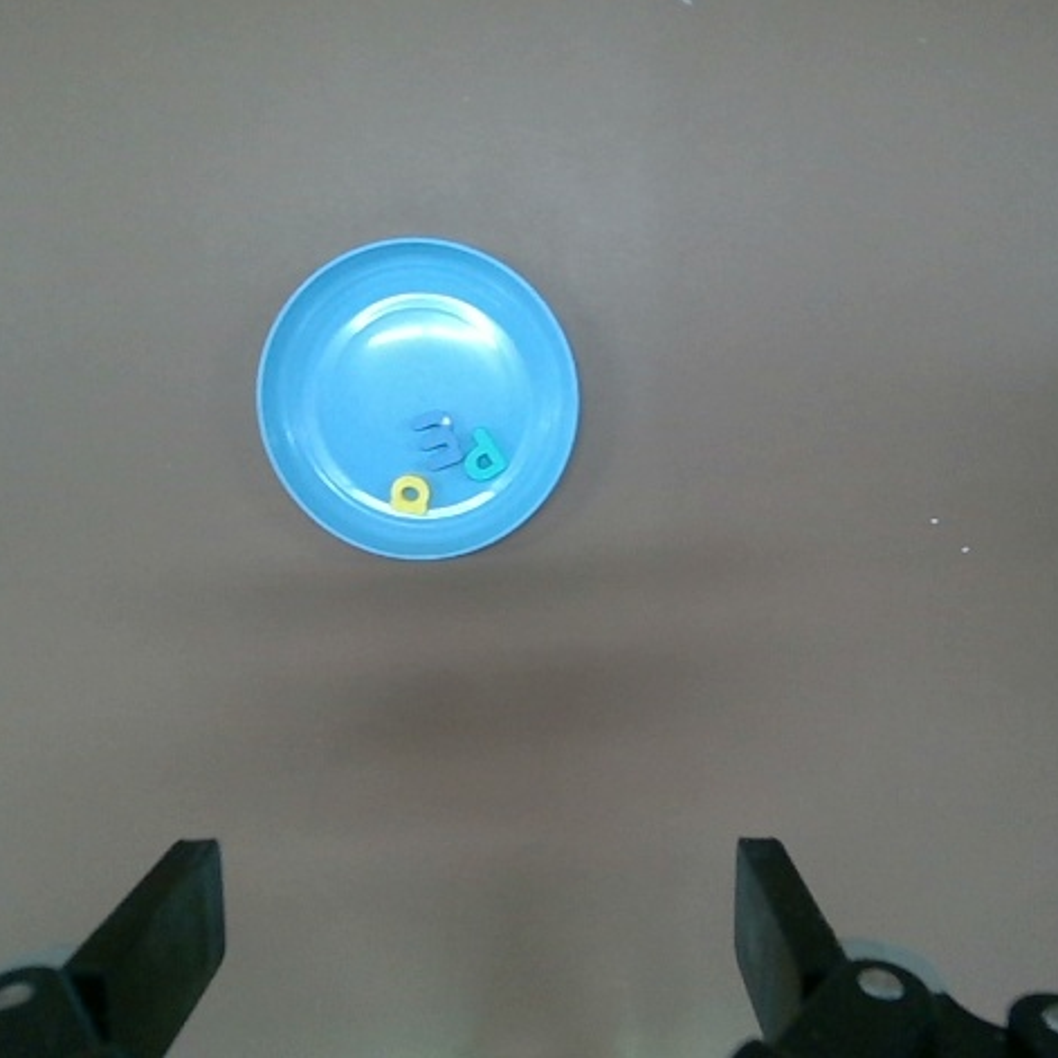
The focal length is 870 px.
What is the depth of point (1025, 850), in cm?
64.0
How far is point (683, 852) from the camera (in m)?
0.627
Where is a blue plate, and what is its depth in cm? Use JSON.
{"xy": [418, 389], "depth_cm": 55.7}
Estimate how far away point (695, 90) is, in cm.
53.5
